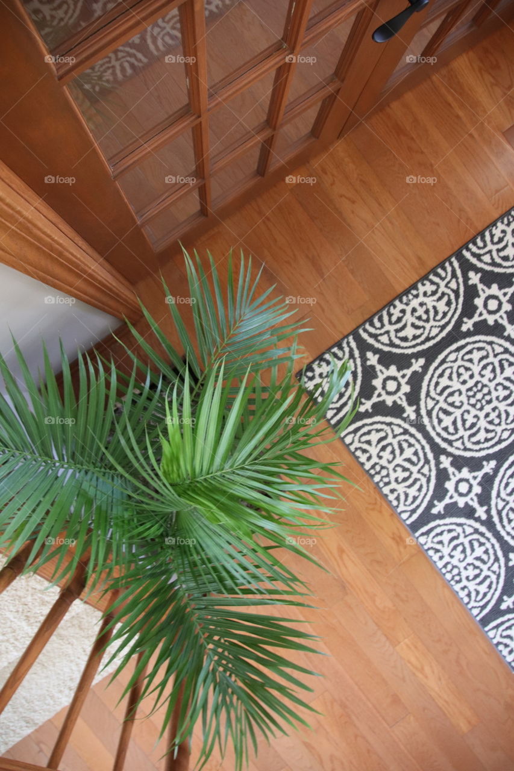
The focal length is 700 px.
Compute the depth of the cabinet glass pane located at (134, 87) in camera coordinates.
Answer:
4.9 feet
Tell me the distance from the camera to point (50, 48).
Answer:
4.1 feet
Point (259, 434) — depth?
Answer:
4.5 feet
Looking at this photo, what's the depth of point (291, 26)?
Answer:
5.3 feet
Give me the depth of point (84, 52).
Answer:
4.2 feet
